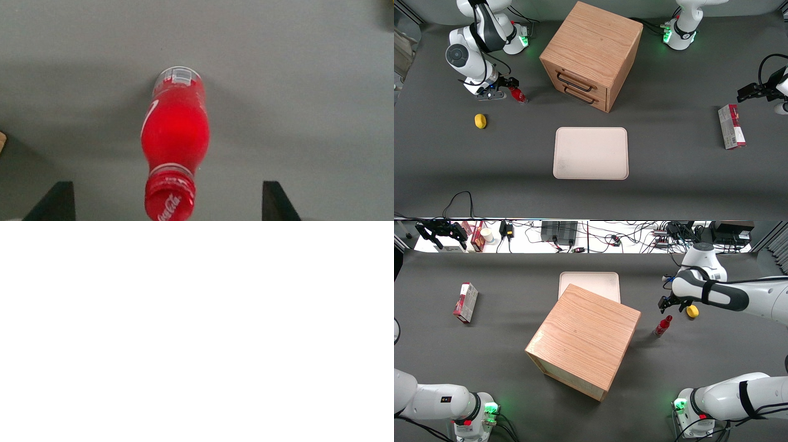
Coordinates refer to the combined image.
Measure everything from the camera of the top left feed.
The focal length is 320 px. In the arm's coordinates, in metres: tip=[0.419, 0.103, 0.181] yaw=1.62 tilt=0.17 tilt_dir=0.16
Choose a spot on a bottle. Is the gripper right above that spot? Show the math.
Bottle: pixel (174, 136)
Going straight down, the gripper lands at: (166, 163)
Offset right in the picture ≈ 0.004 m
Offset up in the picture ≈ 0.000 m
Picture right, in the arm's axes = (cos(yaw), sin(yaw)) = (cos(1.62), sin(1.62)) = (-0.049, 0.999)
Picture up, in the arm's axes = (-sin(yaw), cos(yaw)) = (-0.999, -0.049)
Move = offset right · picture right + offset up · picture up = 0.004 · (-0.049, 0.999) + 0.000 · (-0.999, -0.049) = (0.000, 0.004) m
Target = tip + move = (0.419, 0.103) + (0.000, 0.004) = (0.419, 0.107) m
Length of the move = √(0.000² + 0.004²) = 0.004 m
Lined up (within 0.02 m)? 0.004 < 0.02, so yes
